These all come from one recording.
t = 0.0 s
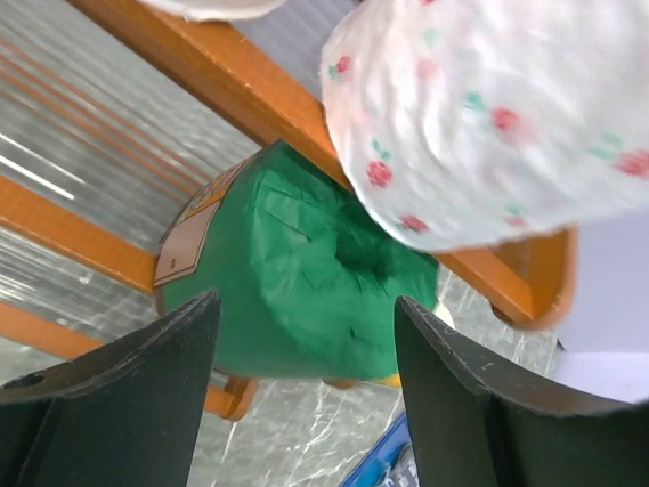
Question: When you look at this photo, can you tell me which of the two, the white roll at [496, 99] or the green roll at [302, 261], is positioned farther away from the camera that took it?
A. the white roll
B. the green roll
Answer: B.

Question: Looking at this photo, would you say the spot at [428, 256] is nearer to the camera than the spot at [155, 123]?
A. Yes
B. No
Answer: A.

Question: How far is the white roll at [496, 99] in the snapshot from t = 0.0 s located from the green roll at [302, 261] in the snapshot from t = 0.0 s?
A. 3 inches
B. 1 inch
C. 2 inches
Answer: A.

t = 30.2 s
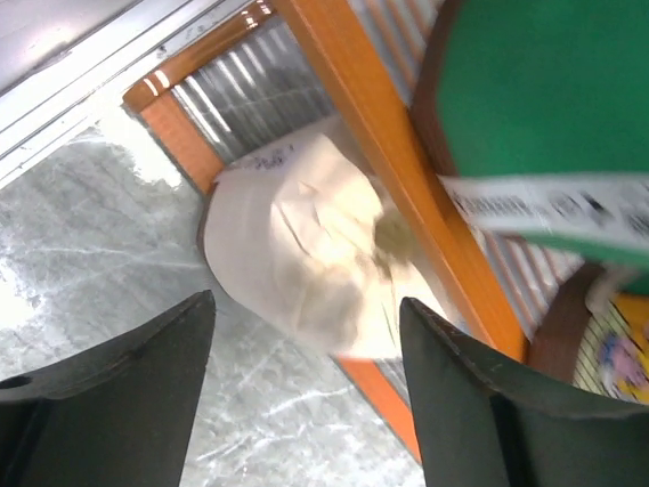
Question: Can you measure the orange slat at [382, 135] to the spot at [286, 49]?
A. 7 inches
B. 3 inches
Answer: A.

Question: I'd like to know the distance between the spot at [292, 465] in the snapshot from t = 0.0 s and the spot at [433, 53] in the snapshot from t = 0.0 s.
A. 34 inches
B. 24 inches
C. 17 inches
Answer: C.

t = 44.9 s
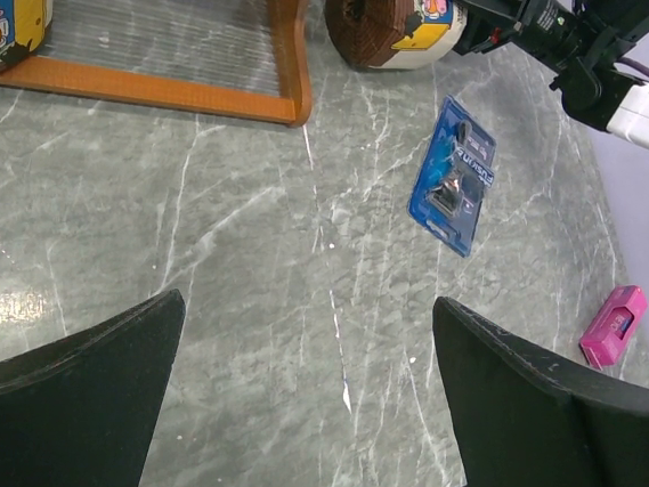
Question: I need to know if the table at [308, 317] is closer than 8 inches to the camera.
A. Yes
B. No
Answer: B.

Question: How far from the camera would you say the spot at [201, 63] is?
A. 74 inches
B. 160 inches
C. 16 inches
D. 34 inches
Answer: C.

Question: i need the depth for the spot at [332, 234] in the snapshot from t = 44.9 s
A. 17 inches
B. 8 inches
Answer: A.

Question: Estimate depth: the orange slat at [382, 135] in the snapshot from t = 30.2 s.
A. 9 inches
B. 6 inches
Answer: B.

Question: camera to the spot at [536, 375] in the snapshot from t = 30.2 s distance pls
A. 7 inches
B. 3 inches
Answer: B.

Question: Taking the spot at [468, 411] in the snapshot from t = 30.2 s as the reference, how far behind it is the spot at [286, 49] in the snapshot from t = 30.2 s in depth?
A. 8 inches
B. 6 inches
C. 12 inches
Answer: A.

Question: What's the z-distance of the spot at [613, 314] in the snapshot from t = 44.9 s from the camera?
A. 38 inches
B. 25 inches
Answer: B.

